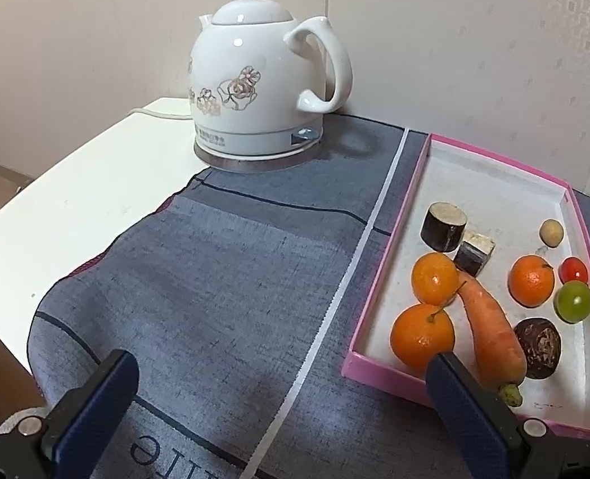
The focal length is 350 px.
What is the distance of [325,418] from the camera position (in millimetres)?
171

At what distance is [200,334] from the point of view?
0.204m

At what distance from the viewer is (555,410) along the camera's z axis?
0.159 m

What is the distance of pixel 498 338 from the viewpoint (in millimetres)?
175

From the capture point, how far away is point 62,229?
289 millimetres

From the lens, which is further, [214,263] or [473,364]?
[214,263]

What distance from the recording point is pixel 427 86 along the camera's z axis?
378 millimetres

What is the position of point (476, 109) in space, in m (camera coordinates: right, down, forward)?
(0.226, -0.163, 0.367)

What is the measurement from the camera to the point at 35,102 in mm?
736

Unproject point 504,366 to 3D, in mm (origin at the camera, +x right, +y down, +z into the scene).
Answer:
(121, 71, 162)

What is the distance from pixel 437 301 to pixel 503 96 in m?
0.296

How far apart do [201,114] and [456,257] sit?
10.68 inches

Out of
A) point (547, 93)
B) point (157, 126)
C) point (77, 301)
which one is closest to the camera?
point (77, 301)

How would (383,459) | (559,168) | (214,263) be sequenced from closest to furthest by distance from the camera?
(383,459), (214,263), (559,168)

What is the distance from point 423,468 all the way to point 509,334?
0.307 feet

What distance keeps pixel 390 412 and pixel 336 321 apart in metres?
0.069

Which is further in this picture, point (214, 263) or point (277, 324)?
point (214, 263)

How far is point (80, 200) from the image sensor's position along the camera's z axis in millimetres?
323

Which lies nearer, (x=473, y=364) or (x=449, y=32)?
(x=473, y=364)

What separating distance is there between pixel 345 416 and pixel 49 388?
0.164 meters

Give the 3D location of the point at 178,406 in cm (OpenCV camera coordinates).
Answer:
(-6.4, 9.3, 16.8)

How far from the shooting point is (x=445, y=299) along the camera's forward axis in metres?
0.213

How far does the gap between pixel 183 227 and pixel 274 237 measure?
3.13 inches
